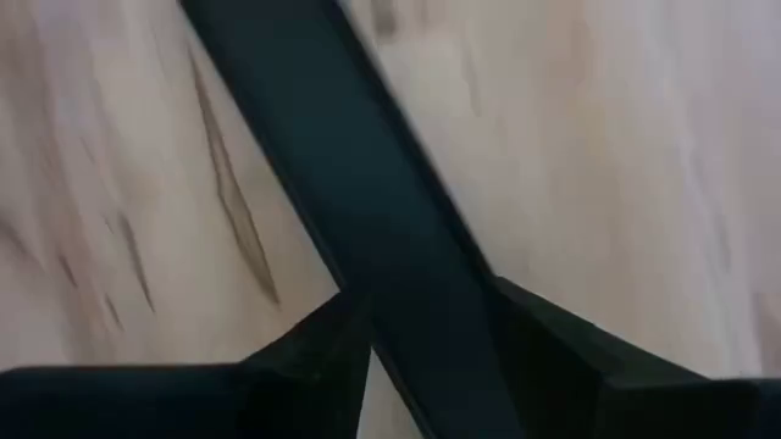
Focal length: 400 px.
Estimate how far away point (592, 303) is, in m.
0.16
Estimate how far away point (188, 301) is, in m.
0.14
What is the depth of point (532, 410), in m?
0.08
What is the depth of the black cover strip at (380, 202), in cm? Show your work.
Physical span ≈ 5.2 cm
Endpoints: (314, 239), (433, 173)
Span in pixels = √((433 - 314)² + (239 - 173)²) = 136 px
Depth = focal length × physical span / span in pixels = 400 × 5.2 / 136 = 15.3 cm
